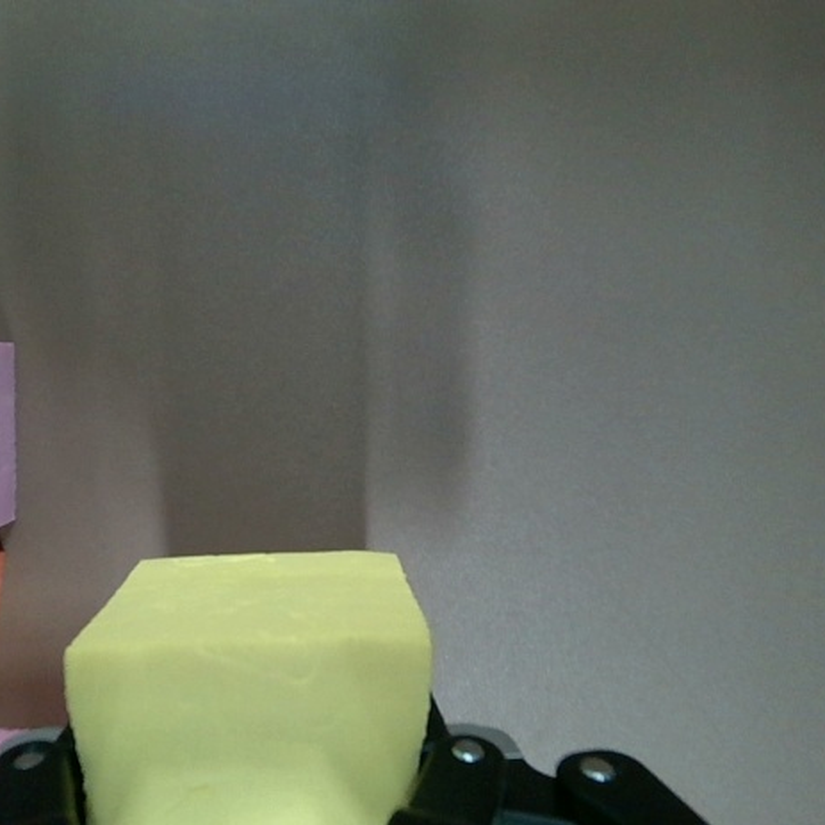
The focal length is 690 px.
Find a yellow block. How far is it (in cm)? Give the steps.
Pixel: (250, 690)
Opposite edges: (68, 703), (428, 703)
Apparent size = 428 − 68 = 360 px
True size ≈ 6.0 cm
Distance from the camera = focal length × true size / apparent size = 690 × 6.0 / 360 = 11.5 cm
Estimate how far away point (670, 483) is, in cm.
21.2
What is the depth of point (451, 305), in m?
0.216
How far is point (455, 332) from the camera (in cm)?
21.6
